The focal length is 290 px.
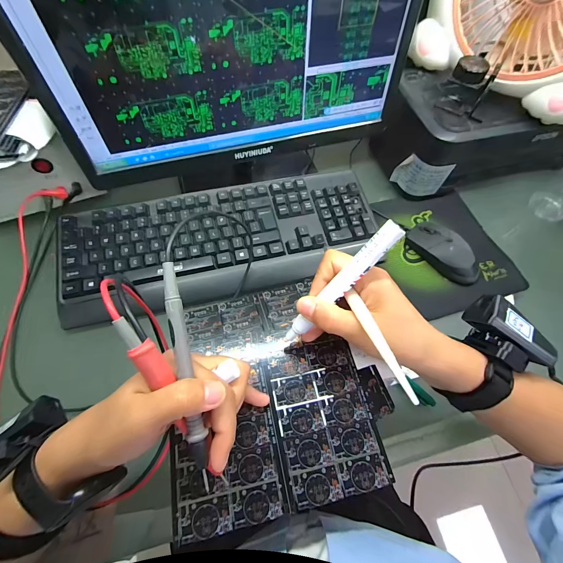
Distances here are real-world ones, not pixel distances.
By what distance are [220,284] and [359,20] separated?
36.1 centimetres

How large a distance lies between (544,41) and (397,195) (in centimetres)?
24.2

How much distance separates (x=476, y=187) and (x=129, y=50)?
0.58 metres

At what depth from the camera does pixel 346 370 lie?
27.0cm

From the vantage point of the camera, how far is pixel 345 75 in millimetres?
386

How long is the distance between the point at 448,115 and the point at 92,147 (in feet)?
1.54

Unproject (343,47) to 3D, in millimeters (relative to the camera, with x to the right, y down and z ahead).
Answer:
(76, -286, 359)

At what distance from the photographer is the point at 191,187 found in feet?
1.61

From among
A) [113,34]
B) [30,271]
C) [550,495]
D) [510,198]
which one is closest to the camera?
[550,495]

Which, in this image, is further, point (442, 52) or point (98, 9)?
point (442, 52)

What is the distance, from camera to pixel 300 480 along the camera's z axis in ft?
0.74

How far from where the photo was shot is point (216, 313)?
295 millimetres

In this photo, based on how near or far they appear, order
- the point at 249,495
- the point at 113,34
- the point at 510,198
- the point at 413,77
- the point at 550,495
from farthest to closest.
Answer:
the point at 510,198 > the point at 413,77 > the point at 113,34 > the point at 550,495 > the point at 249,495

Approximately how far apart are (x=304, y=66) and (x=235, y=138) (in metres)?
0.12

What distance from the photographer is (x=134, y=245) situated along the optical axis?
0.39 meters

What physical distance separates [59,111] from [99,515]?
1.386ft

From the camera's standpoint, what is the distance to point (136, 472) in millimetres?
298

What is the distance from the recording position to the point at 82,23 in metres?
0.27

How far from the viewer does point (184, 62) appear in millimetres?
318

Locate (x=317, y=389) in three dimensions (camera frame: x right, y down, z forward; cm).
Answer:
(3.2, 9.6, 26.0)

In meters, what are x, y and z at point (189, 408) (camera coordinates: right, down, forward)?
(-0.053, 0.072, 0.168)

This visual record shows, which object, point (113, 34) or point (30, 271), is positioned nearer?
point (113, 34)

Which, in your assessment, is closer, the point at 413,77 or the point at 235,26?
the point at 235,26
